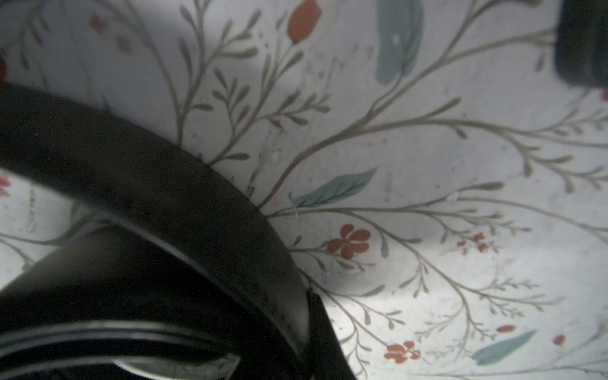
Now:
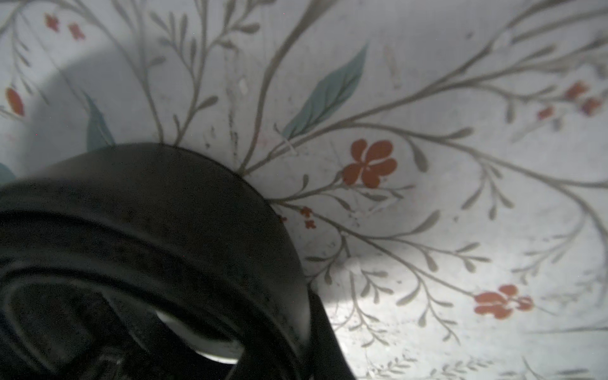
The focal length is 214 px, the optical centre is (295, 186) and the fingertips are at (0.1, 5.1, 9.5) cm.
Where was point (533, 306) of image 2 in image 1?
[420, 357]
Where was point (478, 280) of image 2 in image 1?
[393, 335]
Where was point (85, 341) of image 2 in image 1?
out of view
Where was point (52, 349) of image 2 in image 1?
out of view
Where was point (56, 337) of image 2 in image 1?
out of view
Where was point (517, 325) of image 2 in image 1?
[407, 368]
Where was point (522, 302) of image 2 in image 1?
[414, 353]
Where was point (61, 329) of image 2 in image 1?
out of view
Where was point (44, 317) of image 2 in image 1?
out of view
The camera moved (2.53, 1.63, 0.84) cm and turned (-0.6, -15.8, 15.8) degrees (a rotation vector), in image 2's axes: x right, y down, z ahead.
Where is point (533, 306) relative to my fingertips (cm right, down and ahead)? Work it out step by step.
Same point in image 1: (420, 357)
Lens distortion: small, but non-square pixels can throw off triangulation
Depth: about 8.0 cm
Right of the camera: about 9.0 cm
Down from the camera: about 4.2 cm
From the fingertips = (right, down, depth) - fingertips = (9.0, 4.2, 8.0) - (0.1, 5.1, 9.5) = (8.9, -0.9, -1.5) cm
Would the fingertips close on that exact spot? no
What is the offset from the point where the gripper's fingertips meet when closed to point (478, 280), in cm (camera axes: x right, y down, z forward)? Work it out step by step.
Same point in image 1: (393, 335)
Lens distortion: small
Without the rotation = (393, 335) rotated by (0.6, 15.8, -15.8) degrees = (525, 317)
Disparity in x = 525 - 478 = 47 px
Pixels from centre = 525 - 295 = 230 px
Depth = (focal length * move right - pixels from centre * move ahead) / disparity = (214 * 2.53 - 230 * 0.84) / 47 = (541.42 - 193.2) / 47 = 348.22 / 47 = 7.4 cm
Right of the camera: about 6.4 cm
Down from the camera: about 3.0 cm
From the fingertips = (right, down, depth) - fingertips = (6.4, 3.0, 7.4) - (0.1, 5.1, 9.5) = (6.3, -2.1, -2.1) cm
Would the fingertips close on that exact spot? no
